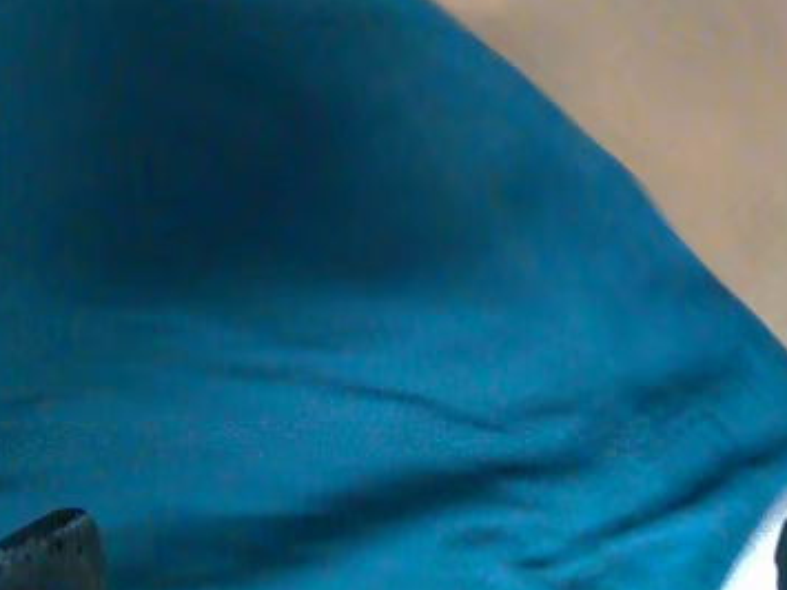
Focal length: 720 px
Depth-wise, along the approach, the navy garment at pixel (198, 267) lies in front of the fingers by 5.1in.
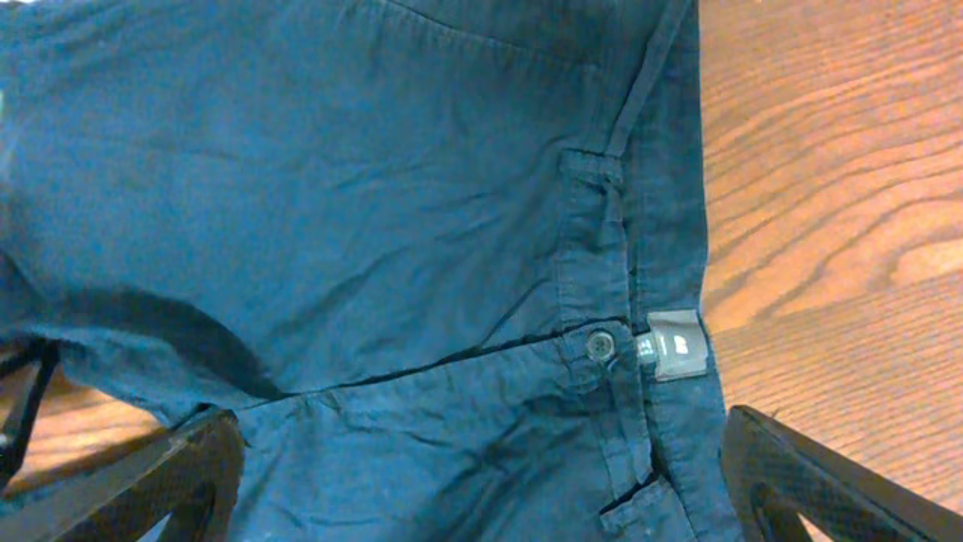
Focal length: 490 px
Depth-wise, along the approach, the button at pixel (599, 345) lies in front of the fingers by 7.1in.
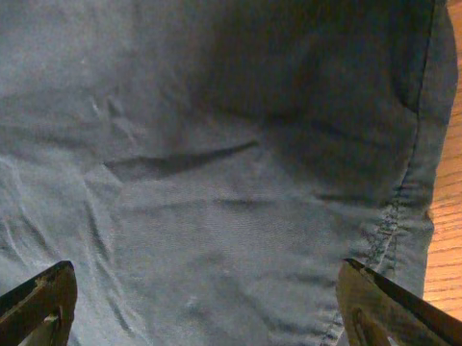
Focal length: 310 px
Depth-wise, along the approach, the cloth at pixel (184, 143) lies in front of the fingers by 2.7in.
